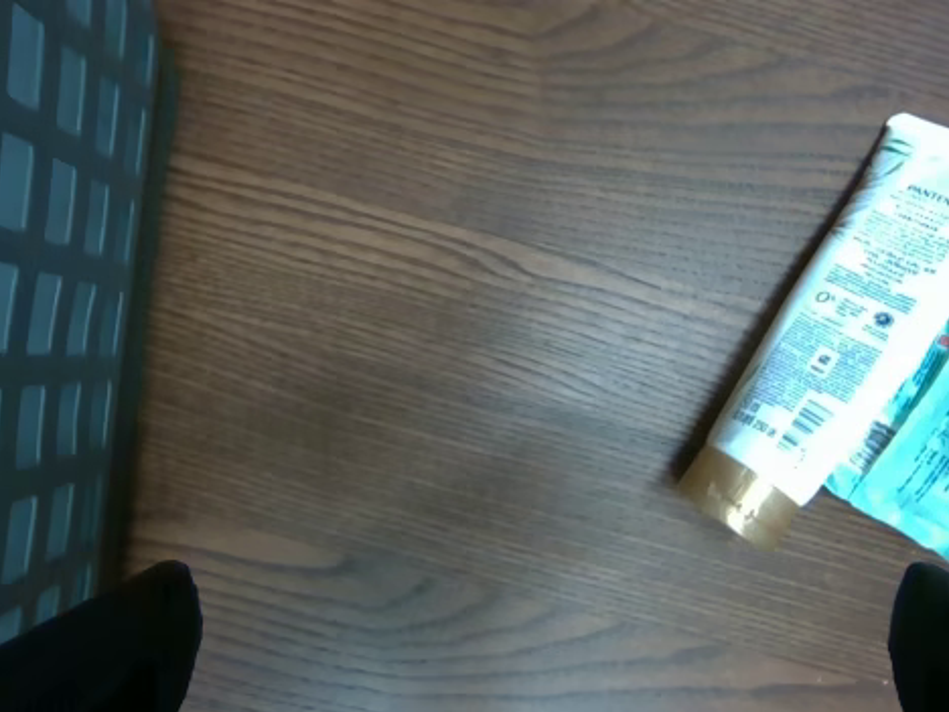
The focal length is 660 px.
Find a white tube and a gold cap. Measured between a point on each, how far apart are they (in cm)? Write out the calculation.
White tube: pixel (947, 195), depth ≈ 28.9 cm
Gold cap: pixel (737, 497), depth ≈ 27.2 cm
Difference across the image ≈ 16.3 cm
Depth difference = 28.9 − 27.2 = 1.7 cm
Distance = √(difference across the image² + depth difference²) = √(16.3² + 1.7²) = 16.4 cm
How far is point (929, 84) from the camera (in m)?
0.321
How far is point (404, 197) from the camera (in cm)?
31.0
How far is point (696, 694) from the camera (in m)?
0.314
